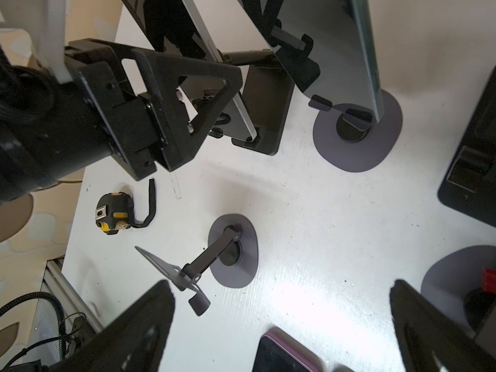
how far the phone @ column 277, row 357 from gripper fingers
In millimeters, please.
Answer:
approx 191 mm
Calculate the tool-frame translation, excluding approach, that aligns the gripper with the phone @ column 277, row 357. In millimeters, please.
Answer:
left by 3 mm; down by 181 mm
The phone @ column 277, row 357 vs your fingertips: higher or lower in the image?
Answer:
lower
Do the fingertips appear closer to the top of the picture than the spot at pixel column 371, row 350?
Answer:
yes
